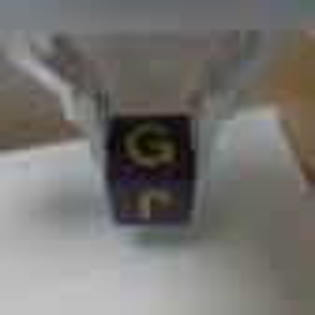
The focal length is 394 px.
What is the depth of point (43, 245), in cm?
21.3
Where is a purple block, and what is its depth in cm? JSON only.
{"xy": [155, 174], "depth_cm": 17.8}
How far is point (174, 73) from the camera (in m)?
0.388
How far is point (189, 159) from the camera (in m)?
0.182
